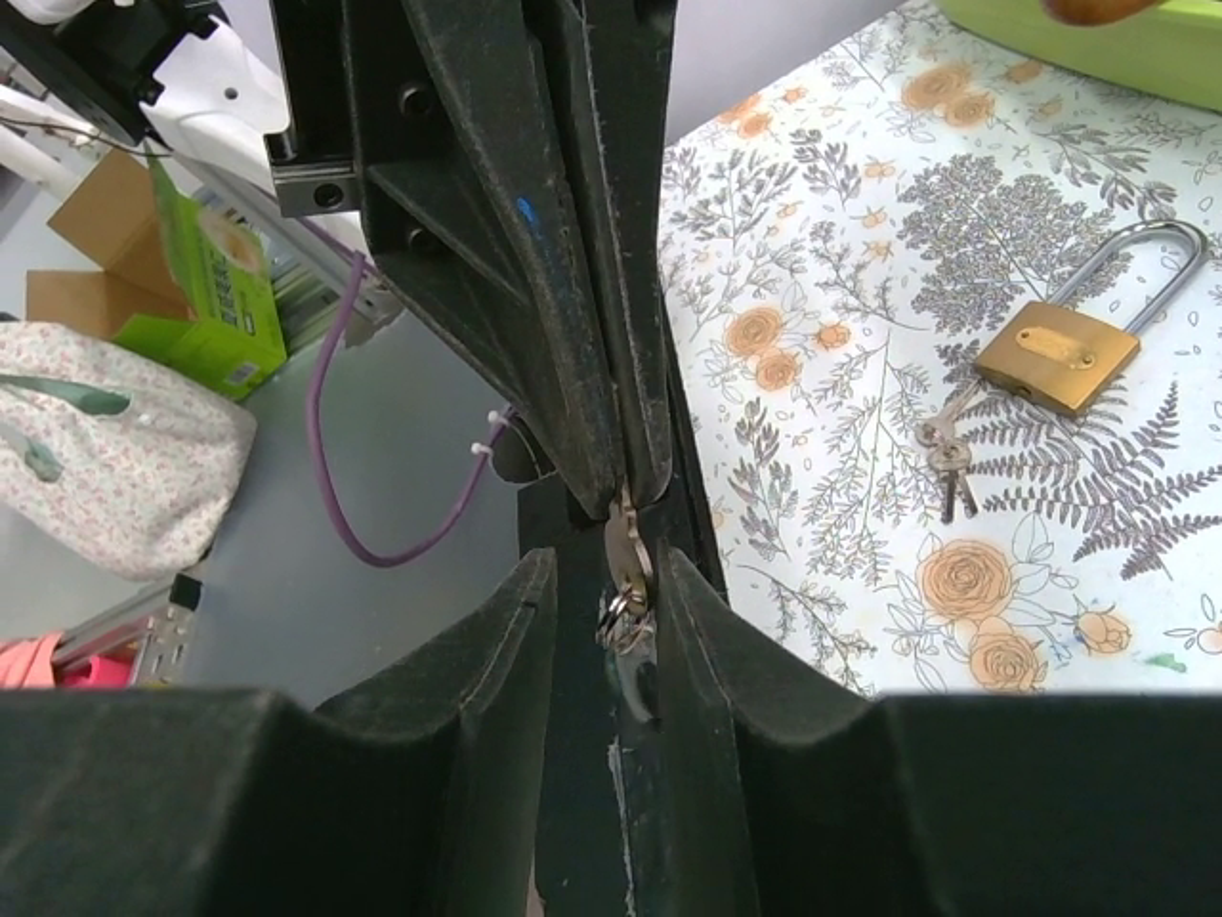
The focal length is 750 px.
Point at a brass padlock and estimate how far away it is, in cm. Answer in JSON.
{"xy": [1054, 354], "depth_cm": 35.8}
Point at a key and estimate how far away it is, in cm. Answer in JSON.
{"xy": [936, 430], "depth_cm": 38.2}
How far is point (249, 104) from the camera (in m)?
0.400
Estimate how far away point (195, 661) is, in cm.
66.0
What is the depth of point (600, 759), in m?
0.397
